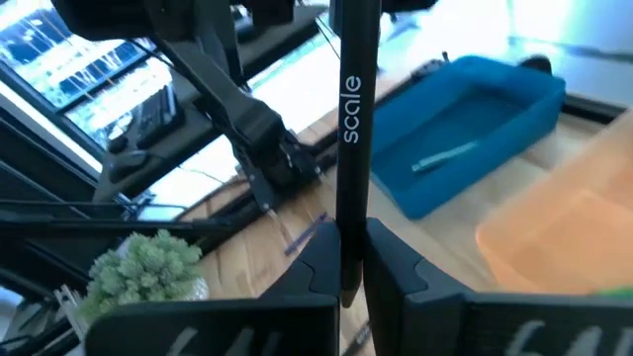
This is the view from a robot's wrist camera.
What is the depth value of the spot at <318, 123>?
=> 28.3 inches
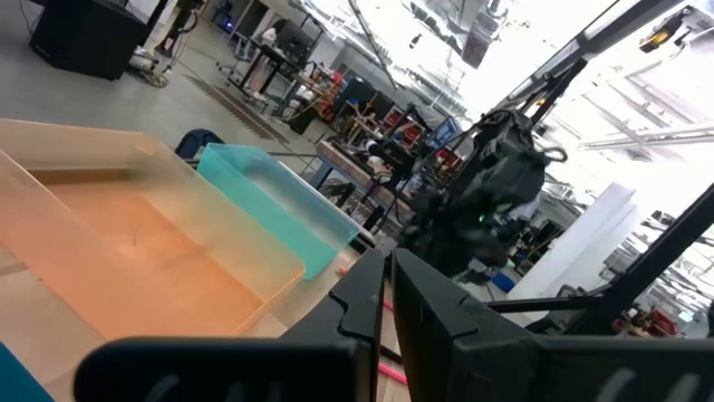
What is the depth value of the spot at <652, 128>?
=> 149.7 inches
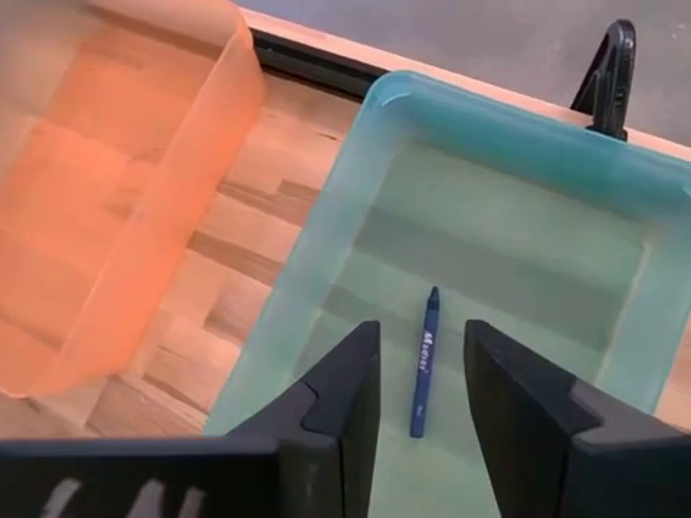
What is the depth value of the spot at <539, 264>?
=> 11.0 inches
